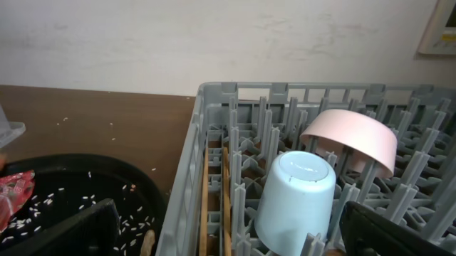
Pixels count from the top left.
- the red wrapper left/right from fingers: left by 29.9 centimetres
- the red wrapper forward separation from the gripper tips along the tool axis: 19.1 centimetres
